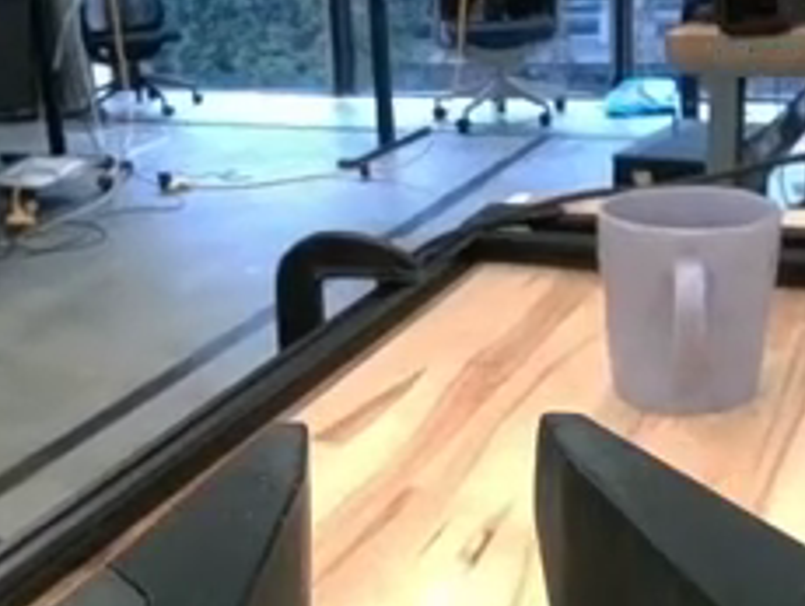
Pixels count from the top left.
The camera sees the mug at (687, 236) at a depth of 21.5 inches.
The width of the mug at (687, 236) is 3.2 inches.
